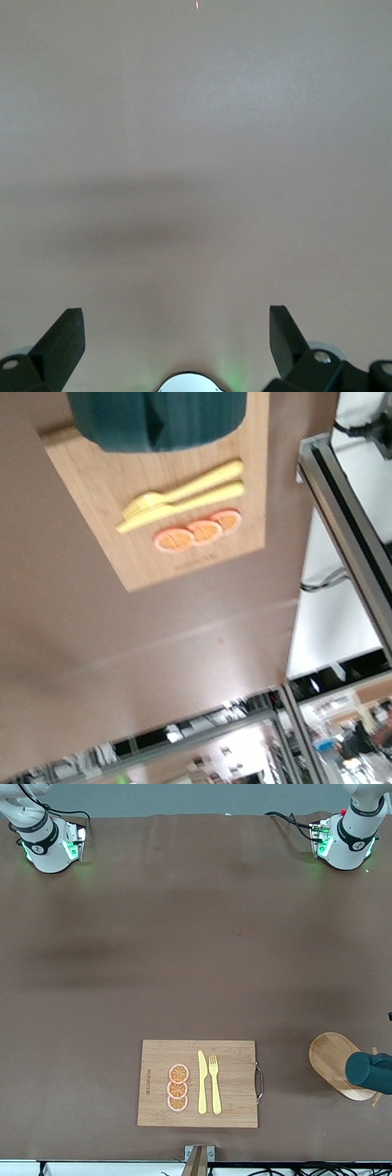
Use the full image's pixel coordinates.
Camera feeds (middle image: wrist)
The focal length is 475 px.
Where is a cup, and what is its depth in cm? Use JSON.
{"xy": [152, 395], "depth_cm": 16.7}
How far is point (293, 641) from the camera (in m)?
1.369
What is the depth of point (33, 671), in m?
0.972
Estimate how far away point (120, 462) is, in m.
0.519
